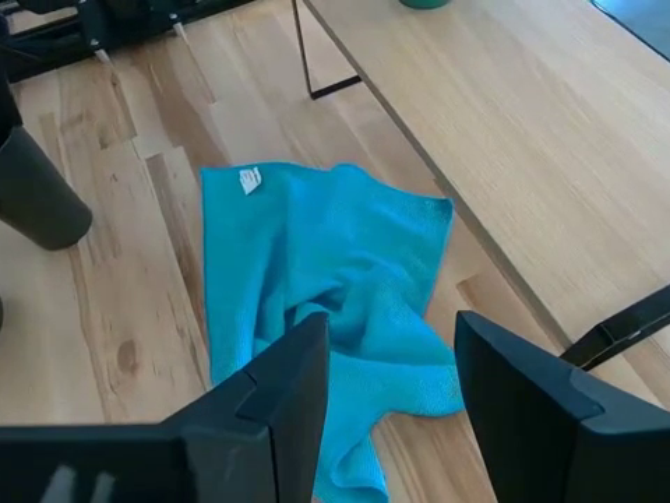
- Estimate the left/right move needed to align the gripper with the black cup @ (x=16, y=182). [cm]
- 29.4 centimetres to the left, more or less.
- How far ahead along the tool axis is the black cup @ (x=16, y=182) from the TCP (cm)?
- Around 27.6 centimetres to go.
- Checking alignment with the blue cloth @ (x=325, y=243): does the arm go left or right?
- Should be left.
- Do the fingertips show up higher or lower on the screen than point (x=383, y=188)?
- The fingertips are lower in the camera image.
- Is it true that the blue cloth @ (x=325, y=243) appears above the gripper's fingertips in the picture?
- Yes.
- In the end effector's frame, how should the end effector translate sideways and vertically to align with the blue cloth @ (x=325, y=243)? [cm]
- Move 3.8 centimetres to the left and 8.3 centimetres down.
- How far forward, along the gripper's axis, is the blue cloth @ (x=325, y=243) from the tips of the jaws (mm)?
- About 302 millimetres along the axis.
